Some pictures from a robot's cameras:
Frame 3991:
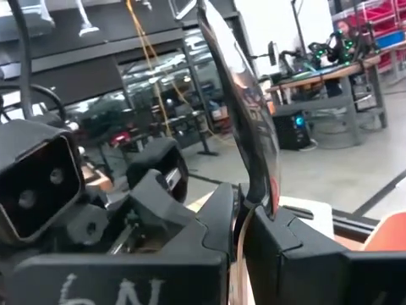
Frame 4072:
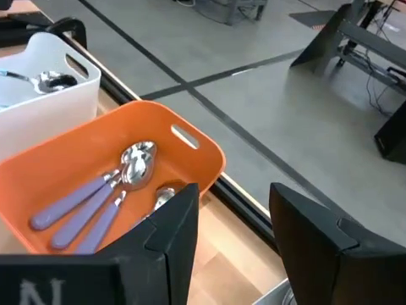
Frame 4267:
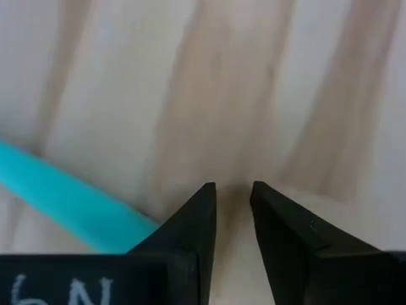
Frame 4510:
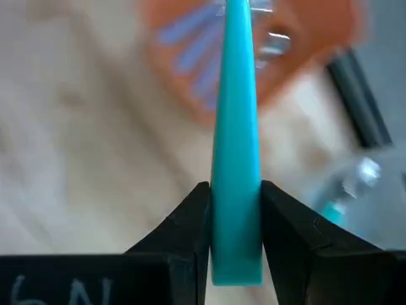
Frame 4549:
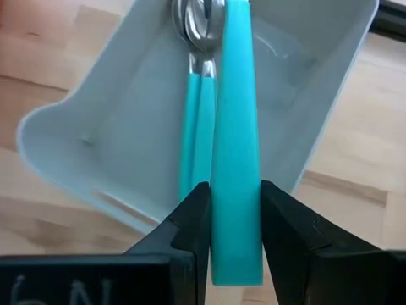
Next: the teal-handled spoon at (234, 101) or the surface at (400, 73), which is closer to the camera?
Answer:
the teal-handled spoon at (234, 101)
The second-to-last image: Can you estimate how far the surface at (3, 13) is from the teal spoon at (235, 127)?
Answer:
0.25 metres
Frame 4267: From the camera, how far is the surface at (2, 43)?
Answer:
0.10 metres
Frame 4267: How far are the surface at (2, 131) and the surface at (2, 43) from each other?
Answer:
0.03 metres
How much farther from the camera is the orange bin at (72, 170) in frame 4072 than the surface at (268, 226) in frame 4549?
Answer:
0.23 metres
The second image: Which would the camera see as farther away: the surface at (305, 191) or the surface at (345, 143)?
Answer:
the surface at (345, 143)
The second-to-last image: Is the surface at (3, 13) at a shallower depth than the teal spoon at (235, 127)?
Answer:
no
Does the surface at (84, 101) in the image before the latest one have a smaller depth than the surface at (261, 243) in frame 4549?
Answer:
no
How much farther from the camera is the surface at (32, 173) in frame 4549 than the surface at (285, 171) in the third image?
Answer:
0.14 metres
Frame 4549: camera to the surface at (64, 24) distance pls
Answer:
0.25 metres
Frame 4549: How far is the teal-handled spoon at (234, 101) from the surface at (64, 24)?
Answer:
0.22 metres
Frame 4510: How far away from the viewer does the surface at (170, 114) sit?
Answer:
0.28 metres
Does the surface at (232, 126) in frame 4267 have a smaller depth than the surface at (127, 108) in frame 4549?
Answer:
yes
